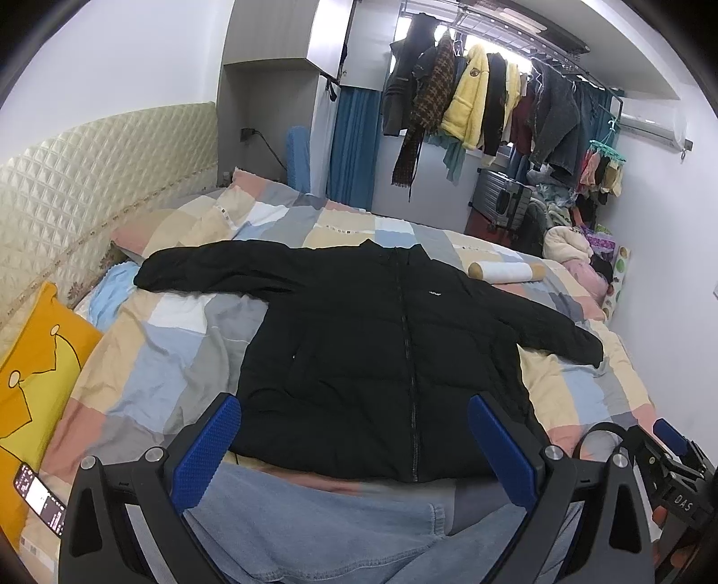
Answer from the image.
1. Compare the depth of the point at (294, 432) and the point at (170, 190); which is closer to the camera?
point at (294, 432)
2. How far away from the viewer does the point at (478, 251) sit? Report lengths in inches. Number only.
42.5
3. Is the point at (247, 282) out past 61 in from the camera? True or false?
False.
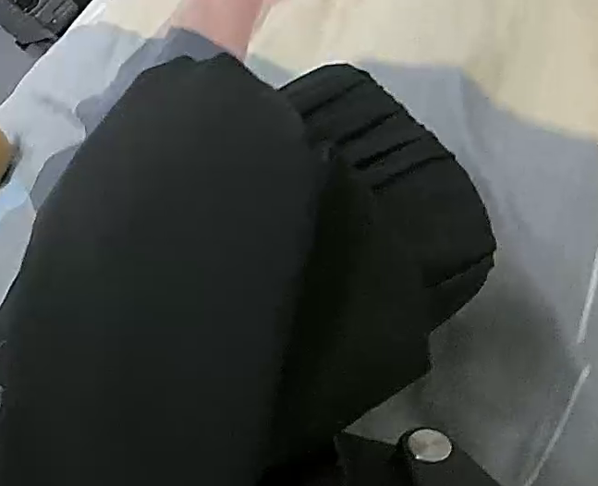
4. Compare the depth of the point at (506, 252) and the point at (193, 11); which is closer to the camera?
point at (506, 252)
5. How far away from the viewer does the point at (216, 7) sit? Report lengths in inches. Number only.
13.0
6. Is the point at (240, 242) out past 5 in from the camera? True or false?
False.
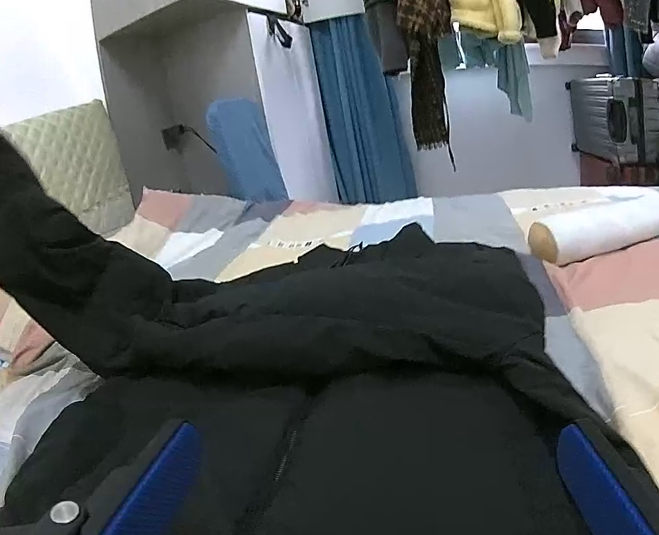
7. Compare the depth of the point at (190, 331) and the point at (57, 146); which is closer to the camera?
point at (190, 331)
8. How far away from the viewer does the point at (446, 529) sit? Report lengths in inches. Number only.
8.3
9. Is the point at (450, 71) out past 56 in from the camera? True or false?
True.
